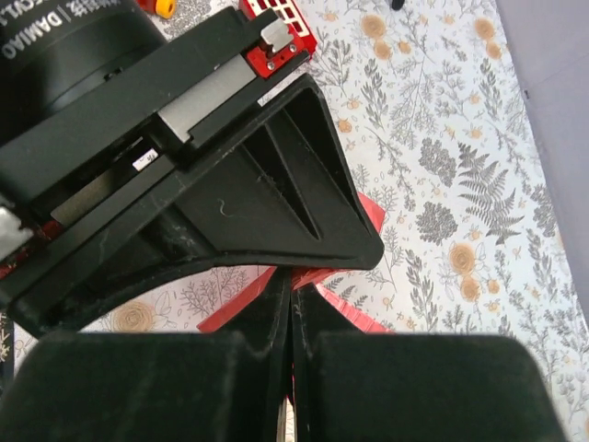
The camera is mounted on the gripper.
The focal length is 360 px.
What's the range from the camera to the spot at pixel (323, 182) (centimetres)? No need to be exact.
Somewhere near 13cm.
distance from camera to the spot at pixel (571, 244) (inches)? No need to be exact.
The spot at pixel (571, 244) sits about 21in away.
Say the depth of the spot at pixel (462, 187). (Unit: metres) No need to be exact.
The depth is 0.51m.
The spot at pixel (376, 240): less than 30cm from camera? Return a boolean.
True
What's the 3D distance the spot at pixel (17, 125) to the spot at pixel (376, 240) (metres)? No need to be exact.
Roughly 0.12m in a straight line.
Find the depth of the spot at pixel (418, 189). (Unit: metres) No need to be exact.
About 0.49m from the camera.
